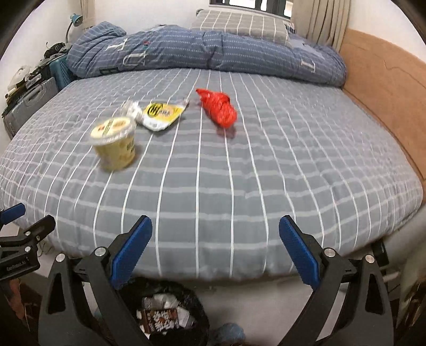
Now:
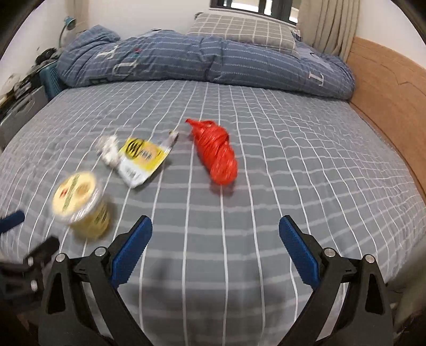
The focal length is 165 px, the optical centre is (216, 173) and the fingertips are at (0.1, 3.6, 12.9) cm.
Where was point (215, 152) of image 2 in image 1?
[219, 106]
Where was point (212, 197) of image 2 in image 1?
[218, 138]
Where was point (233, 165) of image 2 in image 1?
[233, 113]
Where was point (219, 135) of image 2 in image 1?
[222, 96]
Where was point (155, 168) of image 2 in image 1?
[173, 119]
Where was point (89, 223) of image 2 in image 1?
[122, 146]
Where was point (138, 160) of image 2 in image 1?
[159, 116]
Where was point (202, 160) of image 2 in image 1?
[209, 115]
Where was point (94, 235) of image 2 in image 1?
[122, 163]
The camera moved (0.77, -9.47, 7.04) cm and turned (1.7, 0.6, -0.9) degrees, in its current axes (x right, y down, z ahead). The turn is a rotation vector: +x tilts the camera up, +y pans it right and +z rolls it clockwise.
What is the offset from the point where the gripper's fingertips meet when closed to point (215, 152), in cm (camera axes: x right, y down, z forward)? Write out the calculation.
Match in image 1: (219, 106)
Lens distortion: too large to triangulate
Depth by eye ≈ 25.0 cm
Right of the camera ≈ -0.3 cm
Down from the camera ≈ -3.3 cm
From the fingertips = (right, down, depth) − fingertips = (-0.3, -3.3, 25.0) − (0.1, 3.6, 12.9) = (-0.4, -6.9, 12.1) cm
Would closing now pinch that exact spot? no
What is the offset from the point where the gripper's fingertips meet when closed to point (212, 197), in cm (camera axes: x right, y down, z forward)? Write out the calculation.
Match in image 1: (218, 138)
Lens distortion: small
With the camera's turn undone = (218, 138) rotated by (-1.7, -0.6, 0.9) degrees = (217, 143)
Disparity in y = 143 − 197 = -54 px
Pixels from centre = 143 − 173 = -30 px
Depth = (focal length × move down − pixels from centre × move ahead) ÷ disparity = (165 × (-9.47) − (-30) × 7.04) ÷ (-54) = (-1562.55 − (-211.2)) ÷ (-54) = -1351.35 ÷ (-54) = 25.0 cm
Right of the camera = (x − centre x) × depth ÷ focal length = (212 − 216) × 25.0 ÷ 165 = -0.6 cm
Down from the camera = (y − centre y) × depth ÷ focal length = (197 − 173) × 25.0 ÷ 165 = 3.6 cm
From the fingertips = (right, down, depth) − fingertips = (-0.6, 3.6, 25.0) − (0.1, 3.6, 12.9) = (-0.7, 0.0, 12.1) cm
Would closing now pinch that exact spot? no
